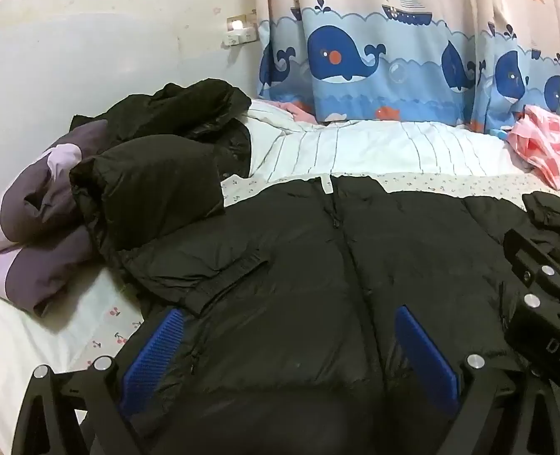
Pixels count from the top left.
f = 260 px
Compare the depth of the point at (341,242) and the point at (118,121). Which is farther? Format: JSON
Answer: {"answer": "point at (118,121)"}
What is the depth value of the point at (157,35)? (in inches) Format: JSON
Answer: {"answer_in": 31.0}
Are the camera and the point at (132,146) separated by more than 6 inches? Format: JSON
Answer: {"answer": true}
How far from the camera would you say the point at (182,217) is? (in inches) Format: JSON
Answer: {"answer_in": 10.1}
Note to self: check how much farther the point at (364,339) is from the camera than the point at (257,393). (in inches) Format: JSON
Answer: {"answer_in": 1.3}
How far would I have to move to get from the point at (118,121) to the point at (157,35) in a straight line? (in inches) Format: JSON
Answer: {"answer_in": 25.9}
